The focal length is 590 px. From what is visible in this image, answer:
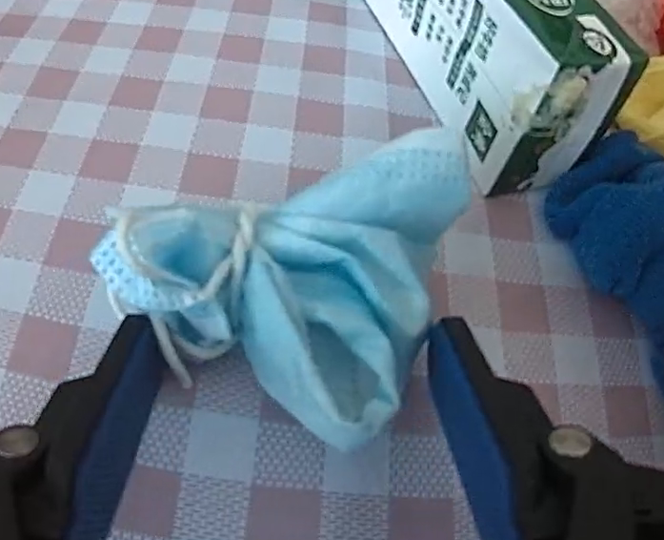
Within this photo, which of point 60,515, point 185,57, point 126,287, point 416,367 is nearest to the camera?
point 60,515

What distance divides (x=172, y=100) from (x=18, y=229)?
0.206 ft

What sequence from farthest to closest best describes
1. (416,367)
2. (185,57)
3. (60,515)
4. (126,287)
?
1. (185,57)
2. (416,367)
3. (126,287)
4. (60,515)

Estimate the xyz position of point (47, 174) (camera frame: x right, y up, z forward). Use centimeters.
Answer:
(-7.8, 2.5, 14.5)

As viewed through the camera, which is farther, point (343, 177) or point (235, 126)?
point (235, 126)

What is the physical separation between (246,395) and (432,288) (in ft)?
0.180

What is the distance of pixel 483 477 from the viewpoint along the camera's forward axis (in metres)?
0.088

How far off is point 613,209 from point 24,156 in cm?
16.2

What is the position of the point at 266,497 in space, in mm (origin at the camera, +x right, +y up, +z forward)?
(-13, -47, 114)

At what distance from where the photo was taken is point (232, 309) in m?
0.112

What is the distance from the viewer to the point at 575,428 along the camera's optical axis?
3.33 inches

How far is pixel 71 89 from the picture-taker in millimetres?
163

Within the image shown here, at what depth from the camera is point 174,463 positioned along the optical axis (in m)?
0.114

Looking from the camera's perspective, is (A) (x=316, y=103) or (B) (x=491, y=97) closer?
(B) (x=491, y=97)

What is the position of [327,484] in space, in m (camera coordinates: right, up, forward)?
(0.000, -0.046, 0.118)

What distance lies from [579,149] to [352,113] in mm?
71

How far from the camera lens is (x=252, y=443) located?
0.120 metres

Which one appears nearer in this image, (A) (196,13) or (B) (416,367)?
(B) (416,367)

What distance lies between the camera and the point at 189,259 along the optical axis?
0.360ft

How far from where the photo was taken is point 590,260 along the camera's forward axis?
0.146m

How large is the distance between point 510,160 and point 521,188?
1.6 cm

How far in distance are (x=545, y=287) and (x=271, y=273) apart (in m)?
0.084

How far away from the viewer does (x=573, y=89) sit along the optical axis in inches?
5.15
